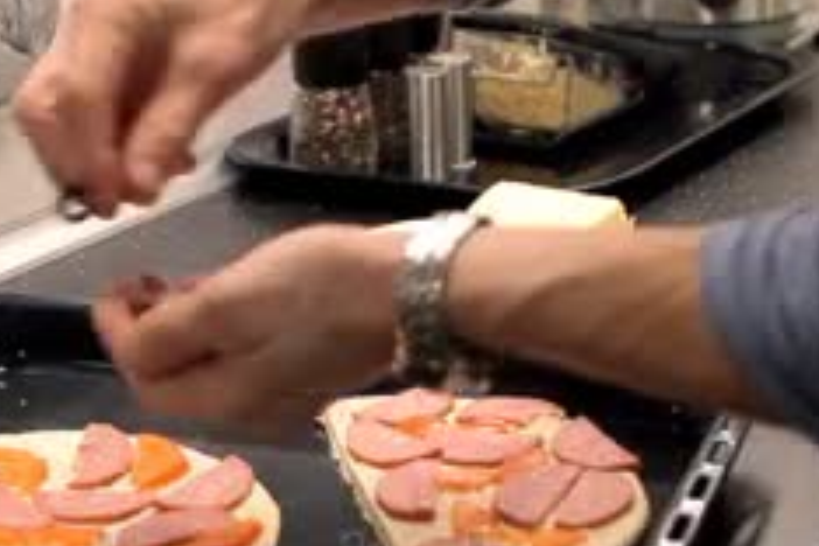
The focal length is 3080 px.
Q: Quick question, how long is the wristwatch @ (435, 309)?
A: 6.0 centimeters
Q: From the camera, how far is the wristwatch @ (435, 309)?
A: 106.3 centimeters
